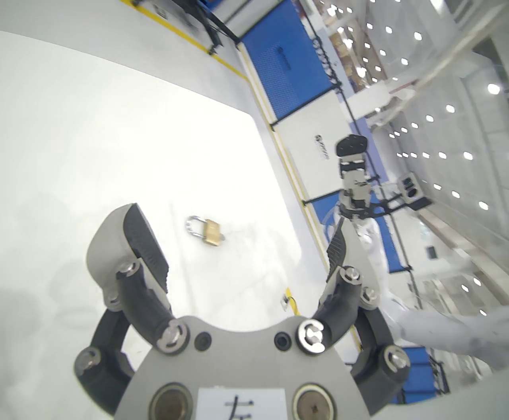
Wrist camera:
The padlock at (211, 235) is approximately 4 centimeters in width.
From the viewpoint of this photo, the padlock at (211, 235) is 36 centimeters away.
